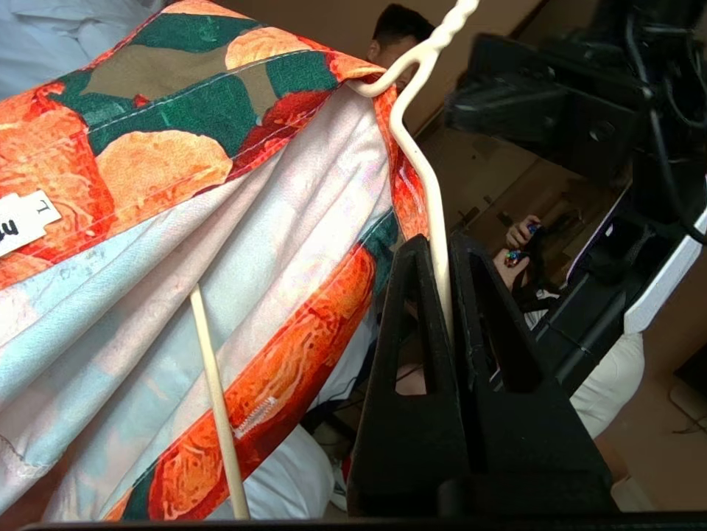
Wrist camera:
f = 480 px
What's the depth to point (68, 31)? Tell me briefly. 1.39 metres, roughly.
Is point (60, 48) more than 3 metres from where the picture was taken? no
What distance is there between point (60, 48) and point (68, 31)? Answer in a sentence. The distance is about 0.05 metres.
